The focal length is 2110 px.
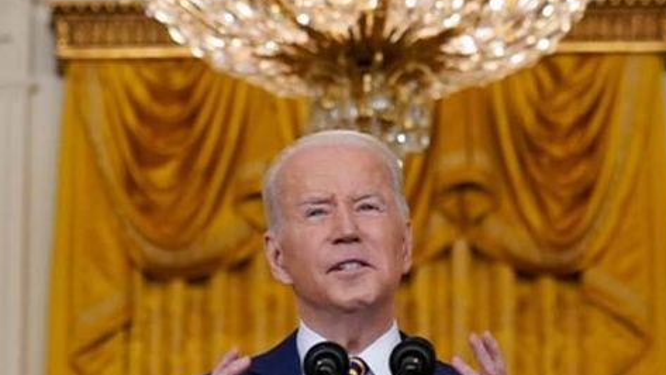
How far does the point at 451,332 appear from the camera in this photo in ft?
26.8

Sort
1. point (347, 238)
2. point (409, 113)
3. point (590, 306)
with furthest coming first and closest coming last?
point (590, 306) > point (409, 113) > point (347, 238)

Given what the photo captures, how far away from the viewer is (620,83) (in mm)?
8343

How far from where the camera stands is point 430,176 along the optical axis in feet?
27.1

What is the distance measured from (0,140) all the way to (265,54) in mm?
2936

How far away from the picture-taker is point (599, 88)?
833 cm

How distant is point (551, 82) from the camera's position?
8.35m

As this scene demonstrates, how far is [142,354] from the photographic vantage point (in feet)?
26.9

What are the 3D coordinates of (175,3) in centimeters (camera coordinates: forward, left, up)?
(562, 42, 49)

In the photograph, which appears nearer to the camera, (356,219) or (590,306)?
(356,219)

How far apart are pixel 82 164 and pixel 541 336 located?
6.29 feet

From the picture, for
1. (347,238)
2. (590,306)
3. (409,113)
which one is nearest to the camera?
(347,238)

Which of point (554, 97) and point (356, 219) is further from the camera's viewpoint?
point (554, 97)

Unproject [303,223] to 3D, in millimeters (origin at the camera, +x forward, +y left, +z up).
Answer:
(3483, 49, -59)

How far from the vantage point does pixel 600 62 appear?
8.38m

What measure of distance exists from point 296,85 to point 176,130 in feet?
8.25

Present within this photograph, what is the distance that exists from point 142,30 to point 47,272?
1034 millimetres

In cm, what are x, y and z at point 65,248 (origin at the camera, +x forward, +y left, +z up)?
(823, 104, -24)

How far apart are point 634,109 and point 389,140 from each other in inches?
111

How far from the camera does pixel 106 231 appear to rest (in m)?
8.24

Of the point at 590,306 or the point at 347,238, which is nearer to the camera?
the point at 347,238

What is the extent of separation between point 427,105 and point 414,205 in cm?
249

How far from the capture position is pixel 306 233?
11.4 ft
